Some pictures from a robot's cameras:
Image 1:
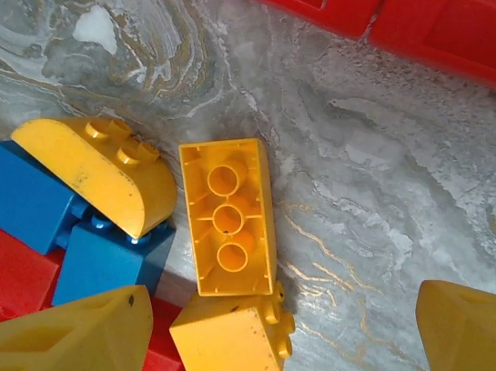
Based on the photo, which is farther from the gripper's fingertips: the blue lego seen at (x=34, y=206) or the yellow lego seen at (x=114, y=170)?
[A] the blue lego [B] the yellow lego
A
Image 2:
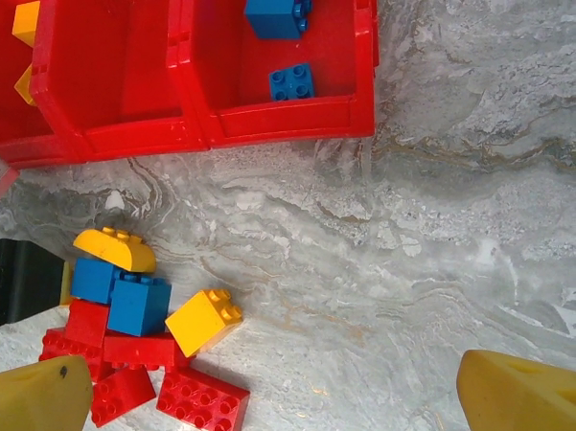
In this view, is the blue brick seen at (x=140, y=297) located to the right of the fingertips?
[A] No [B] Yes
A
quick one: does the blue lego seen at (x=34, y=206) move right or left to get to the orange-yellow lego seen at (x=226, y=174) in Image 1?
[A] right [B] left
A
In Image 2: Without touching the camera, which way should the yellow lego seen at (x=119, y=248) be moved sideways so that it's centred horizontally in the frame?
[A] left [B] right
B
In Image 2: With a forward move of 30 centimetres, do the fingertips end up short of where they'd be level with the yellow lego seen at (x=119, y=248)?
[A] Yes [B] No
B
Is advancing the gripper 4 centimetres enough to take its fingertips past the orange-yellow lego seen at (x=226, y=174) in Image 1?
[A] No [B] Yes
A
